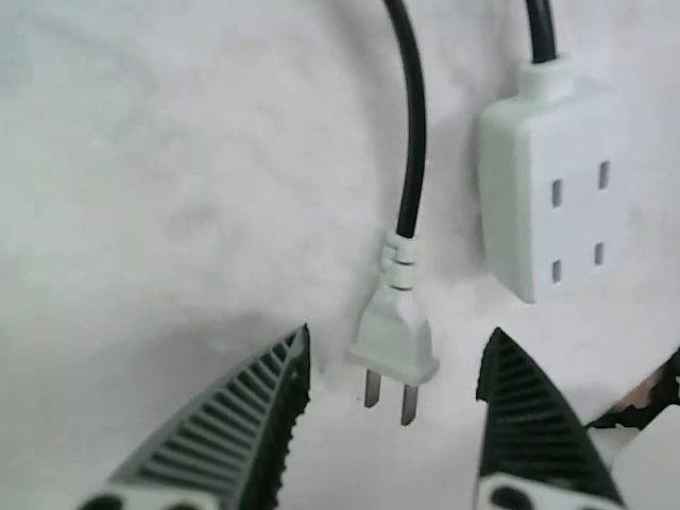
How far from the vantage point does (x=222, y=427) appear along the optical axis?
9.2cm

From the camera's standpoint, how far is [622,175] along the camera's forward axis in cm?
11.5

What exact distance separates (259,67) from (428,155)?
0.046 metres

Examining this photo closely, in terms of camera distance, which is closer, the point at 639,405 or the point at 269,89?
the point at 269,89

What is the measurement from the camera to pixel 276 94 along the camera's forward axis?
0.104 metres

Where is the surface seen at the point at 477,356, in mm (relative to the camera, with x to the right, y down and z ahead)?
(46, 34, 160)

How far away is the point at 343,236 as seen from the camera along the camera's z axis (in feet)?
0.412

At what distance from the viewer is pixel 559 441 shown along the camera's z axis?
3.39 inches

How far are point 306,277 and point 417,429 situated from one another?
3.09 inches

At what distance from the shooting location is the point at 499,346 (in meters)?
0.114

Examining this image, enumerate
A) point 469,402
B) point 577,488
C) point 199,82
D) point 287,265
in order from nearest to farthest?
point 577,488 < point 199,82 < point 287,265 < point 469,402

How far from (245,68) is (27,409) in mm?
106

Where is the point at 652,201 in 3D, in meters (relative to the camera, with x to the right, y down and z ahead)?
(0.095, -0.016, 0.146)

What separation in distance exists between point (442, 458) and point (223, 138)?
5.64 inches

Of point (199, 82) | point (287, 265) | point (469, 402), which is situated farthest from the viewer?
point (469, 402)

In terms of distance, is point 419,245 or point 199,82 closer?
point 199,82

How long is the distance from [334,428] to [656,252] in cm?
12.0

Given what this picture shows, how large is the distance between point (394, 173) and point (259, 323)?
0.055m

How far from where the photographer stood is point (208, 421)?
0.307 feet

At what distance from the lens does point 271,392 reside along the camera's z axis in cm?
10.2

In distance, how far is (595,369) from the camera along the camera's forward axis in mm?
179

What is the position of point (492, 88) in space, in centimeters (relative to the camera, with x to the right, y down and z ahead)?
(3.7, -4.0, 11.6)

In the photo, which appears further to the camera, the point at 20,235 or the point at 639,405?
the point at 639,405
